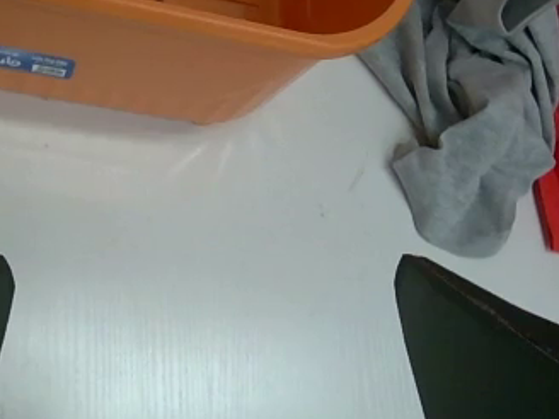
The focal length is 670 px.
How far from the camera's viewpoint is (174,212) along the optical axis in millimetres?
450

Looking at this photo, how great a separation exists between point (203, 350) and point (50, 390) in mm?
100

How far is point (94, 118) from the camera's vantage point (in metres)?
0.442

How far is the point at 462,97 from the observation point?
53.5cm

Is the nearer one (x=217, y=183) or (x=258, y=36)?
(x=258, y=36)

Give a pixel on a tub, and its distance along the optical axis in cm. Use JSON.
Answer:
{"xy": [222, 55], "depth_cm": 33.3}

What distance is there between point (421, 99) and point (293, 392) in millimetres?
248

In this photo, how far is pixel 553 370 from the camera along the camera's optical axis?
88 millimetres

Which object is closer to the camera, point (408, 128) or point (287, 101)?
point (287, 101)

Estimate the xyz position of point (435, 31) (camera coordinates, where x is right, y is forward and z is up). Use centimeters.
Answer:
(12.6, 55.6, 14.5)

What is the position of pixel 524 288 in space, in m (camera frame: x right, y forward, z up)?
(0.194, 0.559, -0.063)

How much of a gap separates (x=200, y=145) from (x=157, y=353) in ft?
0.480

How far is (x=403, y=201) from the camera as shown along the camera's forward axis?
532 millimetres

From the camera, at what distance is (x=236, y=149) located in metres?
0.482

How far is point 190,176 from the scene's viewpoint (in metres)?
0.461

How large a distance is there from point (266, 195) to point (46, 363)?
7.45 inches

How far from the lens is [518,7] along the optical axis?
508 millimetres

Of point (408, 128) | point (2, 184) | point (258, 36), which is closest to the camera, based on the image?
point (258, 36)
